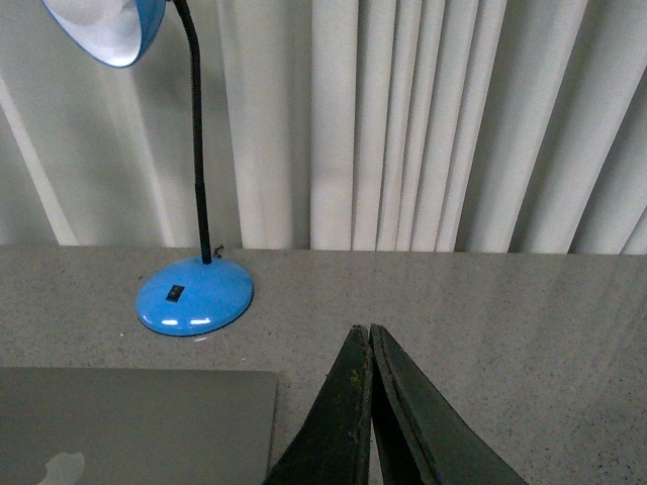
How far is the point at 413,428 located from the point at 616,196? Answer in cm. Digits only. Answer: 62.8
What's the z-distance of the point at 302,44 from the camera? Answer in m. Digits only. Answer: 0.474
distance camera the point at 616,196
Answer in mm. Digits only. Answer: 550
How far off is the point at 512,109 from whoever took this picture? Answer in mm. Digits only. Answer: 493
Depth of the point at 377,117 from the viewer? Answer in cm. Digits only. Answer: 47.5
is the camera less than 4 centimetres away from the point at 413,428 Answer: No
